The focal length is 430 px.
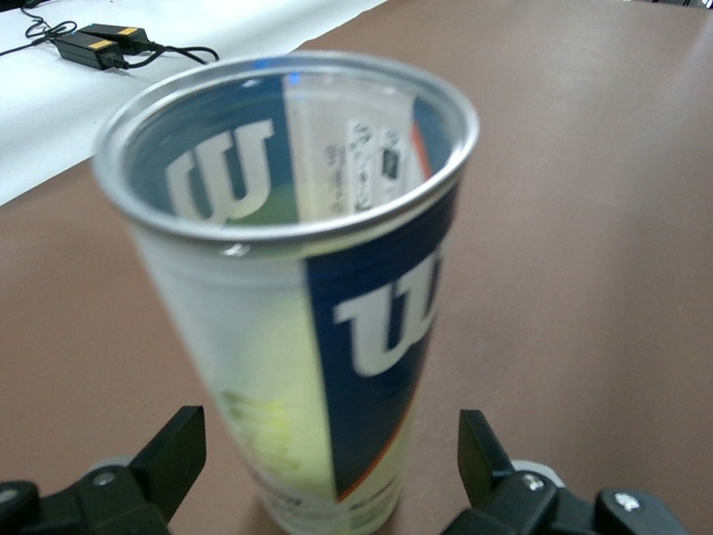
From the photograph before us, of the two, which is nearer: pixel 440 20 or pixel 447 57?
pixel 447 57

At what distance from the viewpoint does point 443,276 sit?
13.58 inches

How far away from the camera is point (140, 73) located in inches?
25.88

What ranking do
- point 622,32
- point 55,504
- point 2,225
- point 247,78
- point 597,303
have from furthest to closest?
point 622,32, point 2,225, point 597,303, point 247,78, point 55,504

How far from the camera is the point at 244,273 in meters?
0.09

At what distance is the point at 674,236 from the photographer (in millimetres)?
376

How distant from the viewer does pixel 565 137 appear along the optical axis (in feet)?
1.64

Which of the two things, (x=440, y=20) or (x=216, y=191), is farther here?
(x=440, y=20)

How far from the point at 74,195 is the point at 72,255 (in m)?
0.10

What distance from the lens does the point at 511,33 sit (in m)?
0.76

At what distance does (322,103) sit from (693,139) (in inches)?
21.17

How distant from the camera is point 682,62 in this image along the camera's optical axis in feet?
2.15

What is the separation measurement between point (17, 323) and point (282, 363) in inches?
12.03

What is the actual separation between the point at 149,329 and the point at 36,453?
95 mm

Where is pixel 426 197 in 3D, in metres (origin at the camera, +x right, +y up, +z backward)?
(0.015, 0.017, -0.101)

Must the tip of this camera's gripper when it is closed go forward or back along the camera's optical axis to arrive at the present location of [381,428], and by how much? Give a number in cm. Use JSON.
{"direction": "back", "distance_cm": 2.3}

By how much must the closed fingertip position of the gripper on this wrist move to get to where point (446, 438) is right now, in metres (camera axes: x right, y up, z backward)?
(0.061, -0.036, -0.089)

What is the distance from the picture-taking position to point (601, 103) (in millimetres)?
561

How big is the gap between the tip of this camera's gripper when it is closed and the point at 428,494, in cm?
10.0

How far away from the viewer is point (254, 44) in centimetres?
73.6

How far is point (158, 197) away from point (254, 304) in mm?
52

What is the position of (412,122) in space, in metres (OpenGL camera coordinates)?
(0.016, 0.047, -0.134)

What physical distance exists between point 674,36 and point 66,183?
37.42 inches

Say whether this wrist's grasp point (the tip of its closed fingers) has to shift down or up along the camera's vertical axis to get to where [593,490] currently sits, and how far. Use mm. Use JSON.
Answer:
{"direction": "down", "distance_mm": 56}

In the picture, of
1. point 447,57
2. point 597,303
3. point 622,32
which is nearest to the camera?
point 597,303

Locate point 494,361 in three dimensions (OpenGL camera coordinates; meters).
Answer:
(0.090, -0.060, -0.289)

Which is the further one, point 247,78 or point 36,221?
point 36,221
